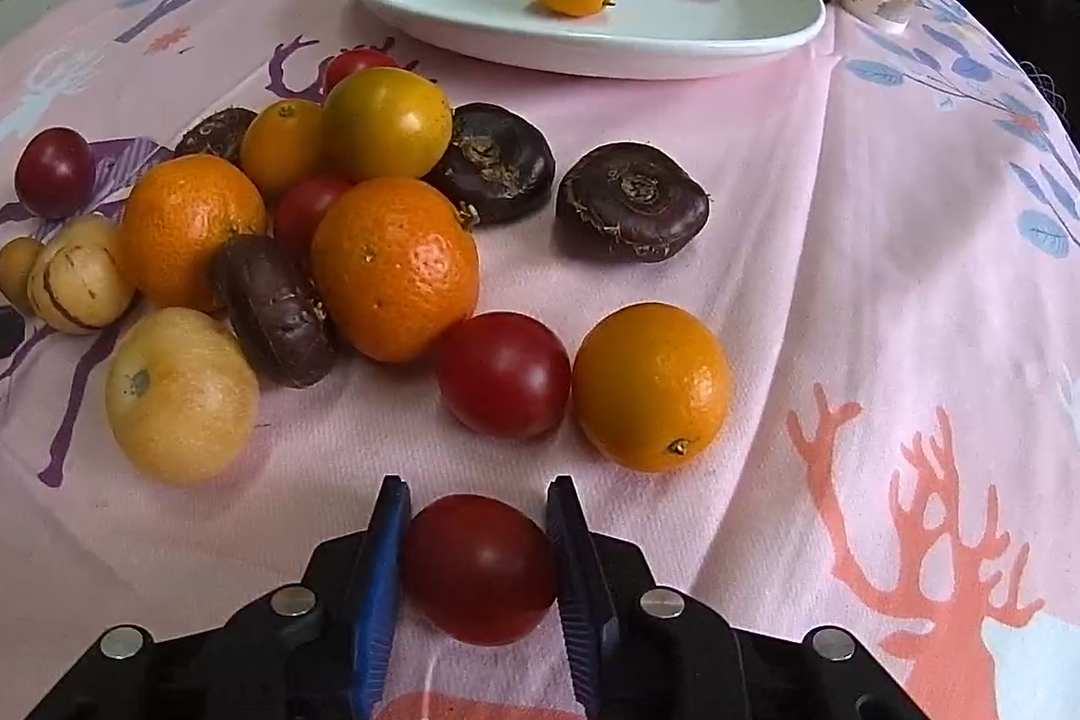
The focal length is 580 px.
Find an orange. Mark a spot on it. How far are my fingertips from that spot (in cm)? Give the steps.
Where the fingertips would meet: at (484, 507), depth ≈ 12.9 cm
Orange: at (651, 380), depth ≈ 11.6 cm
Forward = object depth - fingertip depth = 11.6 - 12.9 = -1.3 cm
Right of the fingertips ≈ 3.4 cm
Down from the fingertips ≈ -3.0 cm
Distance = √(forward² + right² + down²) = √((-1.3)² + 3.4² + (-3.0)²) = 4.7 cm
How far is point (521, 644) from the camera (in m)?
0.111
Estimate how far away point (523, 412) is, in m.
0.126
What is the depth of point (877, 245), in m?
0.168
